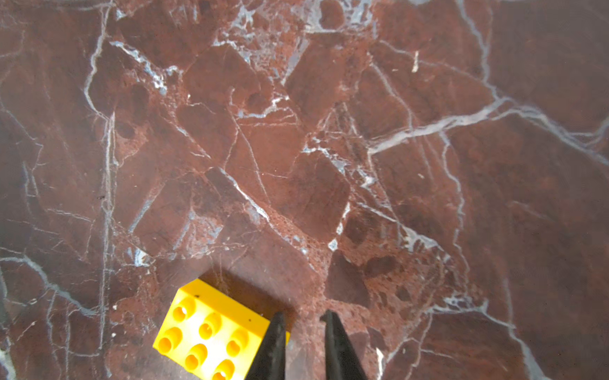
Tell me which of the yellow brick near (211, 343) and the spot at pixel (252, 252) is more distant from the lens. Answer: spot at pixel (252, 252)
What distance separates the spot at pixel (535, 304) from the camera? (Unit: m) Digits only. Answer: 0.127
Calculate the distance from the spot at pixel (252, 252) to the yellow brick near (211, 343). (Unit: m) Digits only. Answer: 0.046
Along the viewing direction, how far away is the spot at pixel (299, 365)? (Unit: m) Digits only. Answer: 0.136
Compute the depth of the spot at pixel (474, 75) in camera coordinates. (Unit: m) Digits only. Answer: 0.137
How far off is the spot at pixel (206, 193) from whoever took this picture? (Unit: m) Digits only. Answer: 0.148
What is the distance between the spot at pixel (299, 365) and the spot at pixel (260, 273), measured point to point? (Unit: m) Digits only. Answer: 0.053
